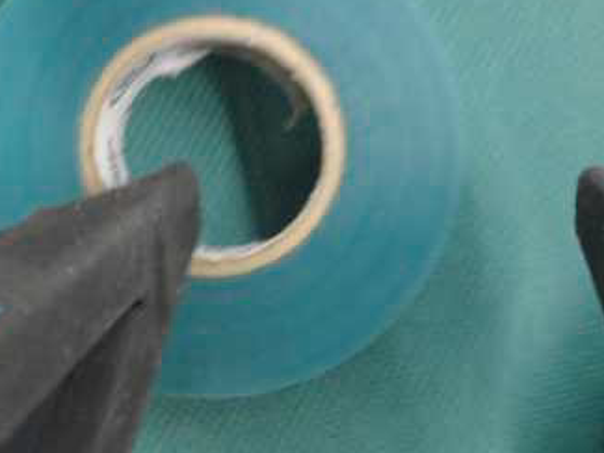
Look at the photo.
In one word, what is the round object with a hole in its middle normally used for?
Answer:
Sticking
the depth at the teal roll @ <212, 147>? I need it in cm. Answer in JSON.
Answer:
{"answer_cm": 18.2}
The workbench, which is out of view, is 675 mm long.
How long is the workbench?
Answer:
The workbench is 675 mm long.
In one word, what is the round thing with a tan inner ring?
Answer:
Tape
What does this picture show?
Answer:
A roll of teal tape lies on a green, finely ribbed surface, with dark gripper fingers at the left and right edges.
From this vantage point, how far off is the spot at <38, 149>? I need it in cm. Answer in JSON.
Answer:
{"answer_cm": 16.6}
